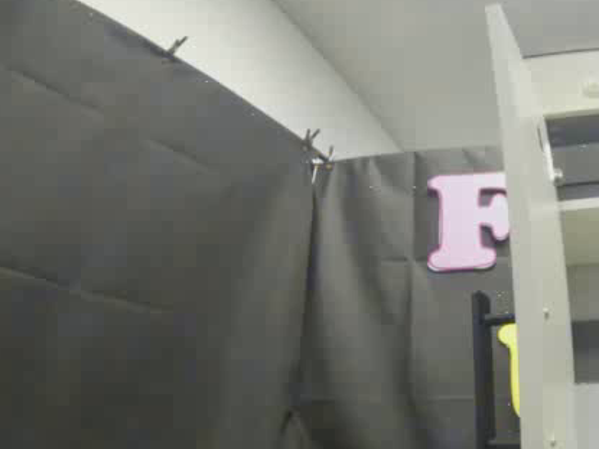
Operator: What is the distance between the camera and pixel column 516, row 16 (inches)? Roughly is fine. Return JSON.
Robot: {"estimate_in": 79}
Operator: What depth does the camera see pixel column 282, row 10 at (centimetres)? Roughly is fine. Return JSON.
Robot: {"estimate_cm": 226}
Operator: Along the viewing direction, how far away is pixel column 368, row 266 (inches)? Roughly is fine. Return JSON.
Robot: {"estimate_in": 50}
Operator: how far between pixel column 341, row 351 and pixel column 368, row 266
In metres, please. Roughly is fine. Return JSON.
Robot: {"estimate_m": 0.28}
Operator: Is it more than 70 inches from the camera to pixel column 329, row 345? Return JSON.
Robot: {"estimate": false}
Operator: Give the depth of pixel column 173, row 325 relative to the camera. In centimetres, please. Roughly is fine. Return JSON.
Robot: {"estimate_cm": 94}
